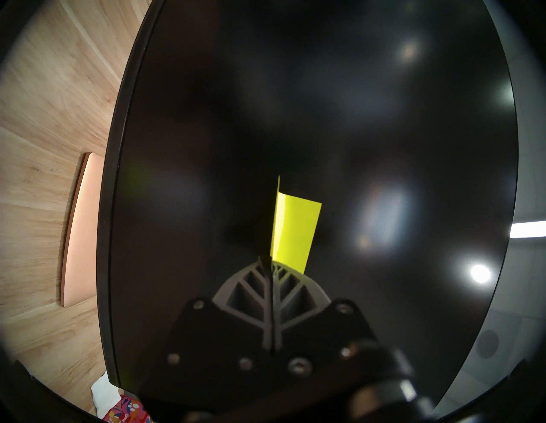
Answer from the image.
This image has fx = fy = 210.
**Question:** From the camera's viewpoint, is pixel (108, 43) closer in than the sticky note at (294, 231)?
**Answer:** Nope

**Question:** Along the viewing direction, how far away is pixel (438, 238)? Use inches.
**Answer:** 5.7

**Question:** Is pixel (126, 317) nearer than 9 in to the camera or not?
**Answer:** Yep

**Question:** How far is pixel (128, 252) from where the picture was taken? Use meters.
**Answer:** 0.149

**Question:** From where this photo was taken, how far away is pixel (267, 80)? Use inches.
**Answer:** 5.6

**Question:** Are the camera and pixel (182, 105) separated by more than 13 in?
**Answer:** Nope

